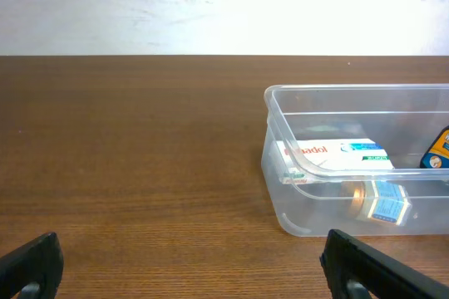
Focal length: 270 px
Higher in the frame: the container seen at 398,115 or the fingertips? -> the container seen at 398,115
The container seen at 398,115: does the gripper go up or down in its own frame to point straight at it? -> down
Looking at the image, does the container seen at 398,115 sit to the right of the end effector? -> yes
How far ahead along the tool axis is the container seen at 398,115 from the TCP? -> 227 millimetres
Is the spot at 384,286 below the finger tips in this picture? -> yes
